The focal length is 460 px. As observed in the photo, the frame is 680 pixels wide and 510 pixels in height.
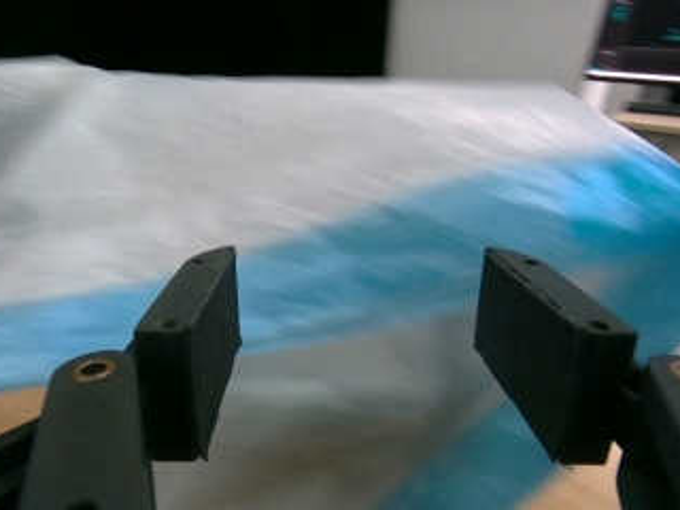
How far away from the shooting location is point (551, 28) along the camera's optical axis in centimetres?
157.0

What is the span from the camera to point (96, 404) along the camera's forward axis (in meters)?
0.059

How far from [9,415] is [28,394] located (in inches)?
0.98

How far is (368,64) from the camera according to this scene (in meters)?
1.749

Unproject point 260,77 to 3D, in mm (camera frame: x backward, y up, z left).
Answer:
(-1487, 577, 260)

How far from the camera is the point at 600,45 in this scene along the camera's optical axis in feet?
5.096

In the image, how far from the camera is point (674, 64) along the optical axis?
1.497 metres

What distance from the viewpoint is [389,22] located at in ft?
5.813

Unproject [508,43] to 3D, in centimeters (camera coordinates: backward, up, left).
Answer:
(-164.3, 74.3, -59.1)

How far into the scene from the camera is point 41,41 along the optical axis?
0.974 meters

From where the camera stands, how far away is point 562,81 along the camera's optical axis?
1614 mm

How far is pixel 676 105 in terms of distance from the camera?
4.967ft

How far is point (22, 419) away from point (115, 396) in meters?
0.389

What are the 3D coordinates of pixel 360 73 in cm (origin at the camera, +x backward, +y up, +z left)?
(-174.0, 68.4, -7.4)
